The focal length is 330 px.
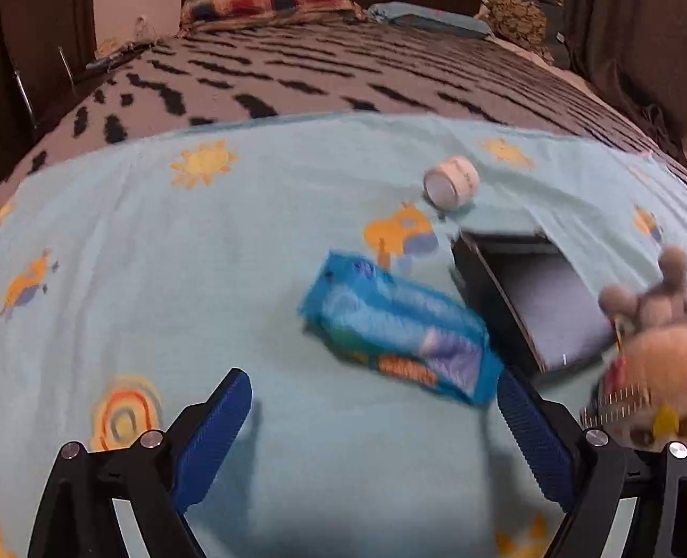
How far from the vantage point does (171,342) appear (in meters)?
0.144

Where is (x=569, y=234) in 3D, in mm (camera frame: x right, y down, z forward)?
(169, -34, 203)

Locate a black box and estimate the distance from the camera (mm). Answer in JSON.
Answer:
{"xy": [536, 301], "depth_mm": 136}

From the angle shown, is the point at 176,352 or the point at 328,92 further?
the point at 328,92

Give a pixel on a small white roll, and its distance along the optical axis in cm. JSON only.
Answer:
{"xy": [450, 184], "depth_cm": 19.7}

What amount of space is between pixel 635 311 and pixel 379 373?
148 millimetres

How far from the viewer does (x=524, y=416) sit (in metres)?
0.083

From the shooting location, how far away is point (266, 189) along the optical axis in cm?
22.5

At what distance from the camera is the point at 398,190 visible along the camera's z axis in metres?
0.229

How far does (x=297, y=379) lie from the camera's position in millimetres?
137

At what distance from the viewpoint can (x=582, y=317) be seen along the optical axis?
0.436 feet

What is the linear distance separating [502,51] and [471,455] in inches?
55.21

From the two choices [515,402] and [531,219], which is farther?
[531,219]

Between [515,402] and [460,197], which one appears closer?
[515,402]

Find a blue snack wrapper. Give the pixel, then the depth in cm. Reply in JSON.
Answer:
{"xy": [403, 332], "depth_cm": 13.7}

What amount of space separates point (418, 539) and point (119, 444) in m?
0.131

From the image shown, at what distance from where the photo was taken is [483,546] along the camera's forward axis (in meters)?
0.088

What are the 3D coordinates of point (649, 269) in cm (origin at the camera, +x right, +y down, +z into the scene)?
(24.6, -0.8, 17.9)

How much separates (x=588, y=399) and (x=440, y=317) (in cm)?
9.4

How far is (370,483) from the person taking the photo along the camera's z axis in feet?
0.356
